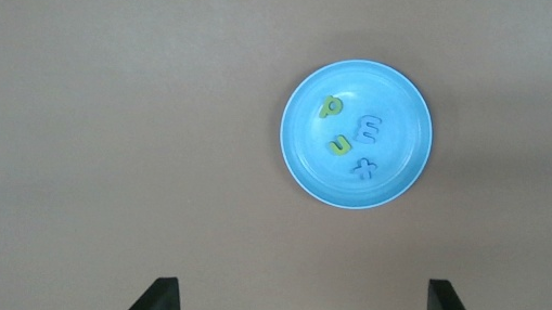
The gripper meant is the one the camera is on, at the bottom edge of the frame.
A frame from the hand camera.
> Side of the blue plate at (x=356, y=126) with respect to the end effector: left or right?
Right
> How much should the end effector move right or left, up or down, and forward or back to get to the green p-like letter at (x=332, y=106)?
0.5 inches to the right, 3.0 inches up and 16.3 inches forward
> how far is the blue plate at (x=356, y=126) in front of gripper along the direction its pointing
16.4 inches
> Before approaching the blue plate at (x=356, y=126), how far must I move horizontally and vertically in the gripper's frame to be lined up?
1.8 inches to the right and 2.0 inches up
